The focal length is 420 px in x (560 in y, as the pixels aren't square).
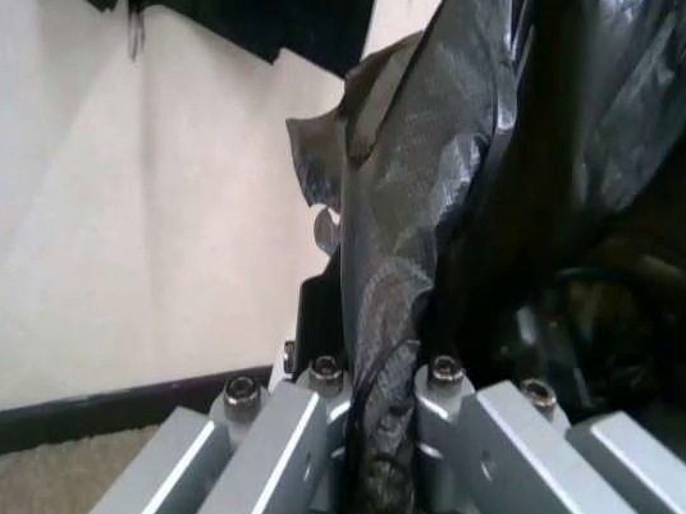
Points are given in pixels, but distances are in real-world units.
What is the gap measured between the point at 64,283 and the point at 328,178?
409mm

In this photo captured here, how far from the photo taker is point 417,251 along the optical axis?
0.305ft

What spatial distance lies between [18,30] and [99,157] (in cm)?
9.6

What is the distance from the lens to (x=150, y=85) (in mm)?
375

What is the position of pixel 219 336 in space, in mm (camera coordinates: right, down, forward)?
(-164, 80, 540)

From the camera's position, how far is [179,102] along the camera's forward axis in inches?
15.51

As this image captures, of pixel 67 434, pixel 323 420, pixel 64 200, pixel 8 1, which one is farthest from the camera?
pixel 67 434

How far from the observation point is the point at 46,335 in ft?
1.415

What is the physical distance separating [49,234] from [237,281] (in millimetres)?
203

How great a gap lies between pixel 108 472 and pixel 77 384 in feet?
0.300

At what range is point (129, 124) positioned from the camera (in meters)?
0.381

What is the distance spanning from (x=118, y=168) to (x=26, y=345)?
7.34 inches

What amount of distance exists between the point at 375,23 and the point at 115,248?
1.078ft

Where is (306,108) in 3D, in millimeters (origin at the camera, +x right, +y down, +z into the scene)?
(-40, -122, 455)

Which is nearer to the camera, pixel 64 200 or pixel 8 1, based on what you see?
pixel 8 1

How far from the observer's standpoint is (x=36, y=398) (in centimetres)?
45.7

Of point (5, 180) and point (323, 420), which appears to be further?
point (5, 180)

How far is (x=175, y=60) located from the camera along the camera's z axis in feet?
1.235

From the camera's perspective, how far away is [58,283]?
1.356ft

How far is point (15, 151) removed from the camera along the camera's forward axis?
13.68 inches

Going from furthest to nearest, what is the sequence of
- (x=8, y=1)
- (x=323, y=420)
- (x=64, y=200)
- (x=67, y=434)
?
(x=67, y=434) > (x=64, y=200) > (x=8, y=1) > (x=323, y=420)

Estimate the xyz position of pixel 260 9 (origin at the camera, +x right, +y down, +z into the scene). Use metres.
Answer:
(-0.071, -0.159, 0.355)

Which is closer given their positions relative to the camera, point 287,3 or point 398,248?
point 398,248
